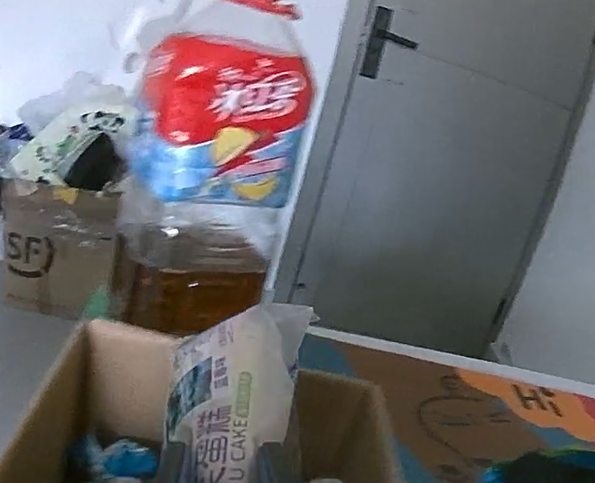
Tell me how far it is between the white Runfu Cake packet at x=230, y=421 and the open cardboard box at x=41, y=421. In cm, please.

12.1 cm

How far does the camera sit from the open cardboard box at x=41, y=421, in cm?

22.4 cm

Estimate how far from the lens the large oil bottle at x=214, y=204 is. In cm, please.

38.5 cm

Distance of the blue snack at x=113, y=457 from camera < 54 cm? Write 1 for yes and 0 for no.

1

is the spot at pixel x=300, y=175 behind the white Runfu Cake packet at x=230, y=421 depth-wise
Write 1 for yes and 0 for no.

1

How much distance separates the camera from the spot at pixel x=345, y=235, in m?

2.028 m

